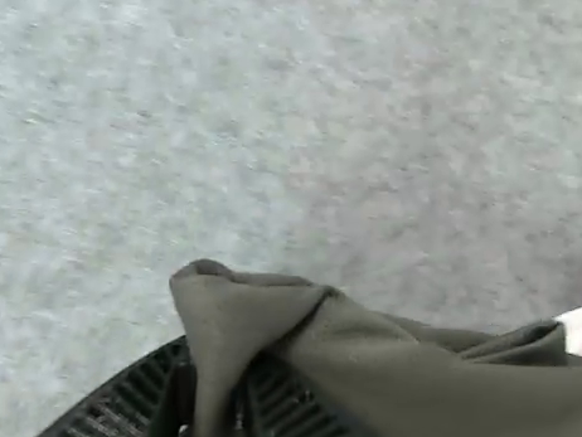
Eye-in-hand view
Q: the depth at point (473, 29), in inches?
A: 10.6 in
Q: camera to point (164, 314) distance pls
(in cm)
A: 22.1 cm
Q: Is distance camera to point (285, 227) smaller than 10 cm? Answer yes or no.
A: no
